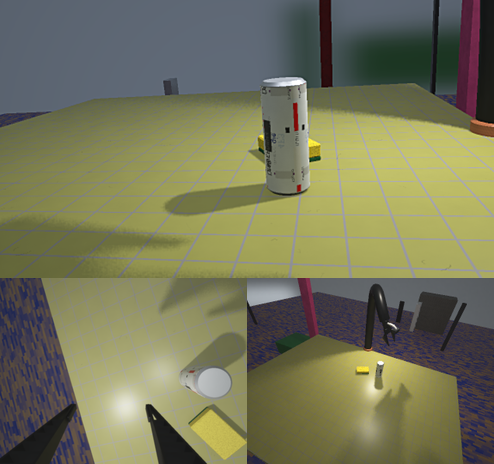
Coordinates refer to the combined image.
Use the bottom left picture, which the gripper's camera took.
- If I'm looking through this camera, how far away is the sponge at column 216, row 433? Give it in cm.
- 29 centimeters
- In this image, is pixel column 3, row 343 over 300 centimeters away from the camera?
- No
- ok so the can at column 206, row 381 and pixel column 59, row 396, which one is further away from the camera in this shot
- Pixel column 59, row 396
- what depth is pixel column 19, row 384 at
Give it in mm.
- 1266 millimeters
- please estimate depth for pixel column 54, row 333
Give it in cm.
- 118 centimeters
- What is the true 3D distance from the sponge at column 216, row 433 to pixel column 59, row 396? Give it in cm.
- 118 centimeters
